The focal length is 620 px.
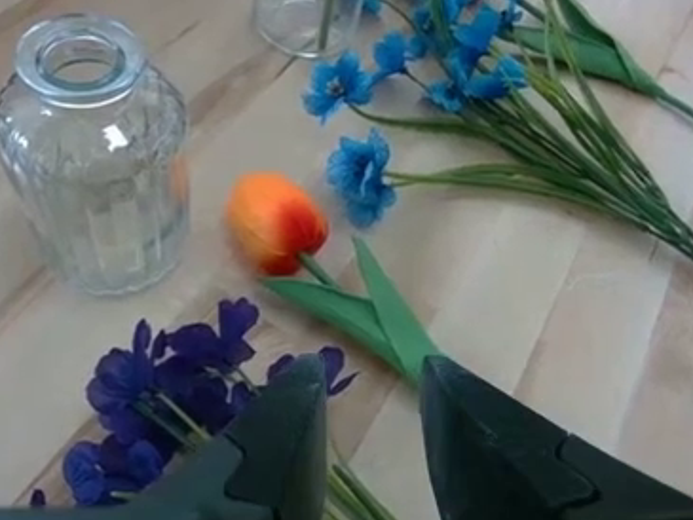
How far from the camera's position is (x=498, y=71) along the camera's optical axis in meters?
0.317

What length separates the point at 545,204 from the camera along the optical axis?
314 millimetres

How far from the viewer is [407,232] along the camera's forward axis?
0.941 feet

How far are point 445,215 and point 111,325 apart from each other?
6.26 inches

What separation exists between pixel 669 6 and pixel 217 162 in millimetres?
349

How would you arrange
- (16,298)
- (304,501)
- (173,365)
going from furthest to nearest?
(16,298), (173,365), (304,501)

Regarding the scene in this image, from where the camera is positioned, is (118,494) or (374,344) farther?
(374,344)

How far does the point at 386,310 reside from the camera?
0.243 metres

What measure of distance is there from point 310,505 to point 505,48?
34.3 centimetres

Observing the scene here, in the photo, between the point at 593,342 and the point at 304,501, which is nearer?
the point at 304,501

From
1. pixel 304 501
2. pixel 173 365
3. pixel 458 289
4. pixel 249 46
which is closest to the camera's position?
pixel 304 501

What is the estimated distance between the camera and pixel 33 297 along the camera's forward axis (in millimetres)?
232

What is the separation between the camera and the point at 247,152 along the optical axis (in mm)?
291

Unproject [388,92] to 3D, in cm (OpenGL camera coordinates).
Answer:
(2.2, 9.0, -33.3)

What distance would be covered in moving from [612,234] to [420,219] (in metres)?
0.100

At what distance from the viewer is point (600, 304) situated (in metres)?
0.289

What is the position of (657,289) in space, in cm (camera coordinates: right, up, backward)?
(14.9, -1.4, -30.1)

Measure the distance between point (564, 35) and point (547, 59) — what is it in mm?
32

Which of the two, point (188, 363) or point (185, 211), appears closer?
point (188, 363)

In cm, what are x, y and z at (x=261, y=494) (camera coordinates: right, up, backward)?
(-0.8, -2.3, -5.9)

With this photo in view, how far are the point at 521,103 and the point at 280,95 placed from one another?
0.125m

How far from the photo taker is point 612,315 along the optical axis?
0.287m

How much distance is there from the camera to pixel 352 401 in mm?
238
